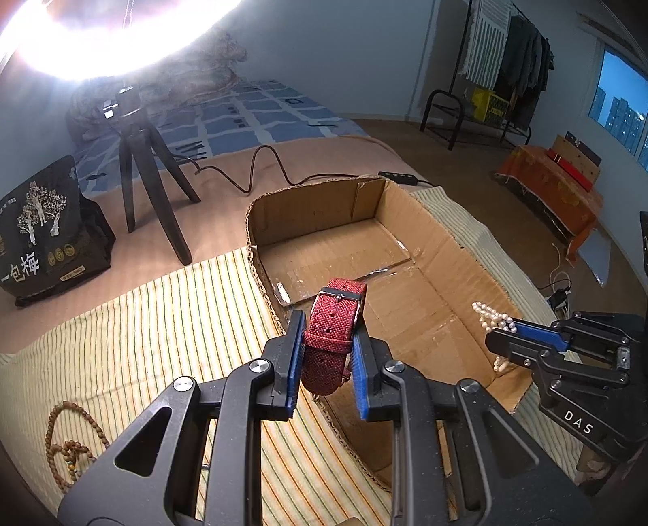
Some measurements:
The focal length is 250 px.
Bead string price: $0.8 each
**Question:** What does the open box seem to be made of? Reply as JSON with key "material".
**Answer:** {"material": "cardboard"}

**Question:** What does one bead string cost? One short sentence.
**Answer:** One bead string costs $0.8.

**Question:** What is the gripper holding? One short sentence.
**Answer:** The gripper is holding a red strap that looks like a watch band.

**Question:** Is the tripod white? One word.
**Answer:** No

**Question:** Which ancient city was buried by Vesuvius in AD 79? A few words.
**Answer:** Pompeii, in Roman Italy

